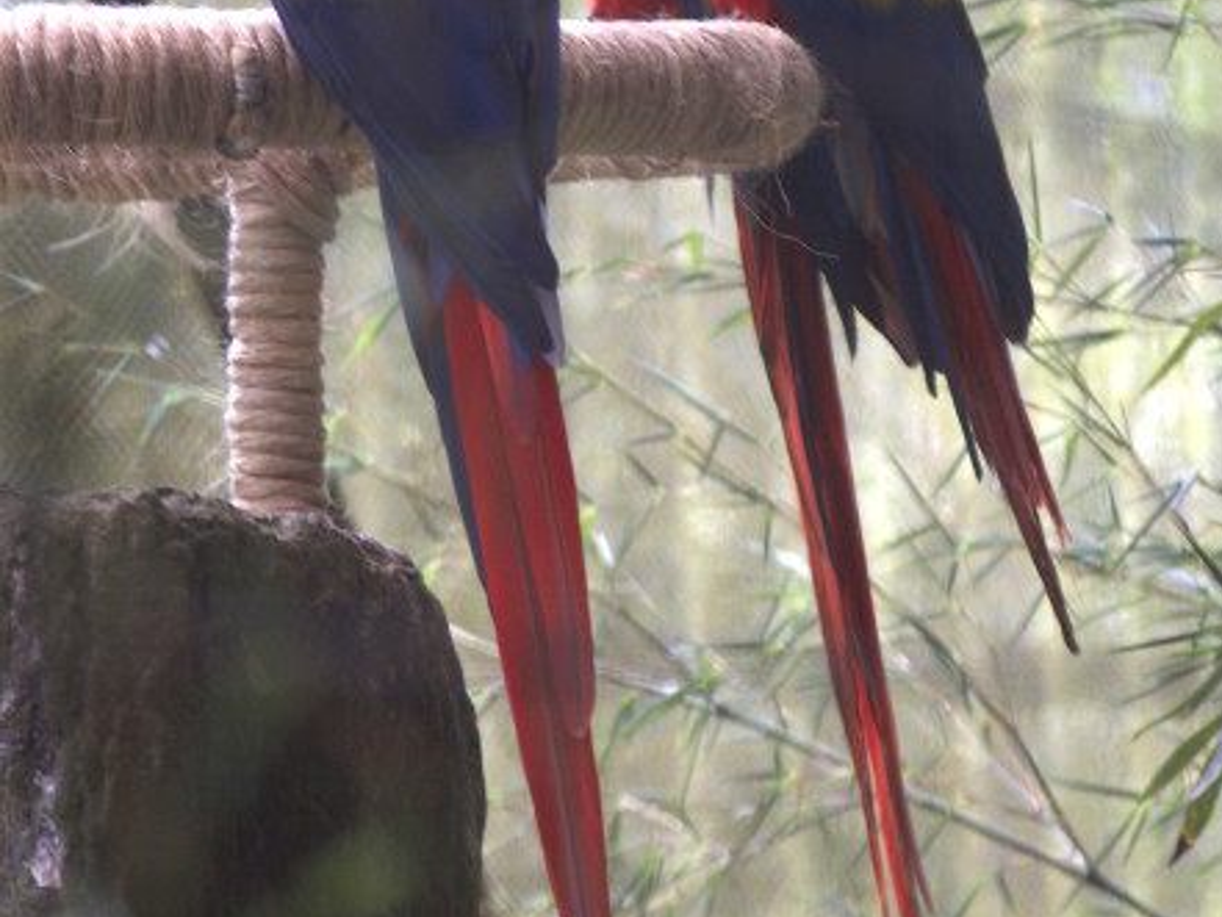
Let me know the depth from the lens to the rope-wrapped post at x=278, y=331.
about 1.54 m
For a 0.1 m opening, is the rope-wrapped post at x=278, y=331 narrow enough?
yes
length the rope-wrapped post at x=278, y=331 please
about 0.17 m
